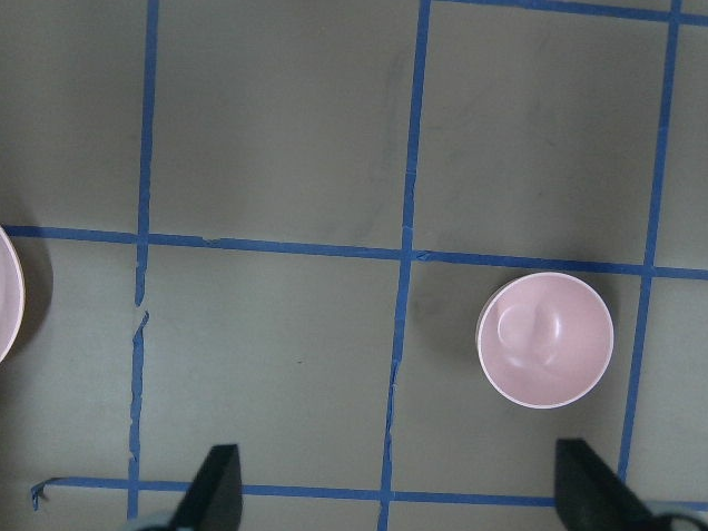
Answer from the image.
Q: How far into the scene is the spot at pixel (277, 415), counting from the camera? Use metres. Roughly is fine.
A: About 0.49 m
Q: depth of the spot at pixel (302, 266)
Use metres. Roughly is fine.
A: About 0.48 m
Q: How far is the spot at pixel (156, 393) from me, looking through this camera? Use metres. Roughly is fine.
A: About 0.49 m
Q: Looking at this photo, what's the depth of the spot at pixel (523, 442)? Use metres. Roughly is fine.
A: About 0.51 m
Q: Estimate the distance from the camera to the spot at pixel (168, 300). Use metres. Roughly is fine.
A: About 0.48 m
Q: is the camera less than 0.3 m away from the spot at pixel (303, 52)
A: No
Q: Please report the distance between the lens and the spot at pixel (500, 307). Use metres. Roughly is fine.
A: About 0.49 m
